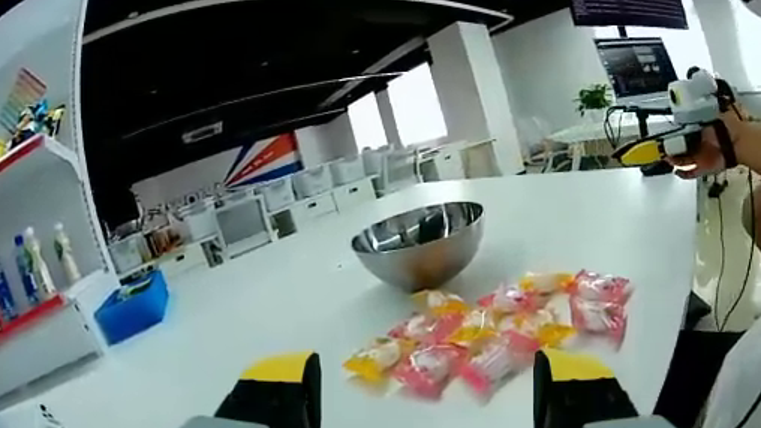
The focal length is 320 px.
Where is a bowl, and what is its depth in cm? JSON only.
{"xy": [415, 250], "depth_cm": 36.7}
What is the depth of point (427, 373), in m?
0.24
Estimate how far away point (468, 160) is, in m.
3.83
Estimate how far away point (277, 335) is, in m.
0.40
